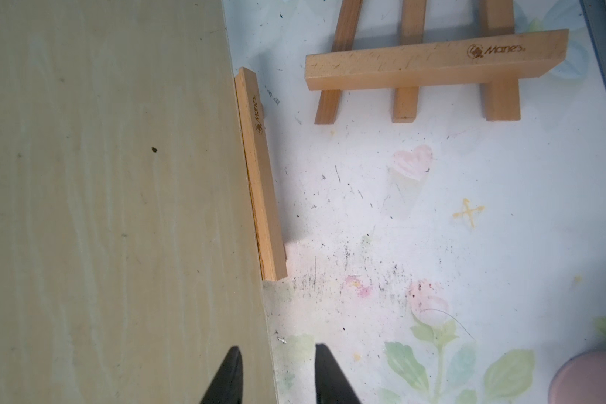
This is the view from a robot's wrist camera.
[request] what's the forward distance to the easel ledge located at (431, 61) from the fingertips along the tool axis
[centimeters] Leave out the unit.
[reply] 18.0
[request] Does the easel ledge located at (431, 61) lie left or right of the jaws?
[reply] right
